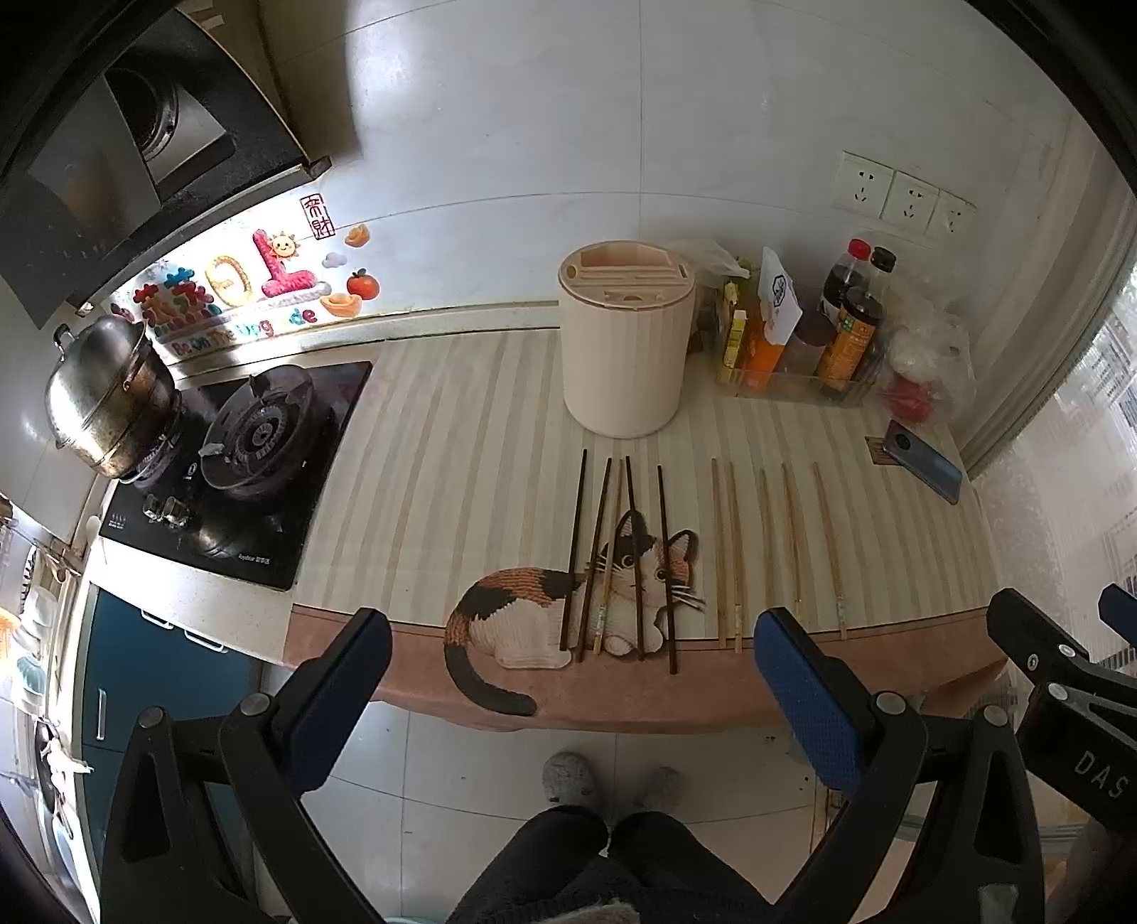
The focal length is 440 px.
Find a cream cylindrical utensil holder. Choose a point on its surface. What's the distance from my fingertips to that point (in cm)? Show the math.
Where the fingertips would meet: at (572, 595), depth ≈ 13.1 cm
Cream cylindrical utensil holder: at (626, 349), depth ≈ 40.6 cm
Ahead = object depth - fingertip depth = 40.6 - 13.1 = 27.5 cm
Right of the fingertips ≈ 5.1 cm
Down from the fingertips ≈ -16.3 cm
Total distance = √(ahead² + right² + down²) = √(27.5² + 5.1² + (-16.3)²) = 32.4 cm
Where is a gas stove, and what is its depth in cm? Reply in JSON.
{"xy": [242, 455], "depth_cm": 52.1}
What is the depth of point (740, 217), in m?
0.458
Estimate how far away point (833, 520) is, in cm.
46.2
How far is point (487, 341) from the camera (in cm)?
63.4
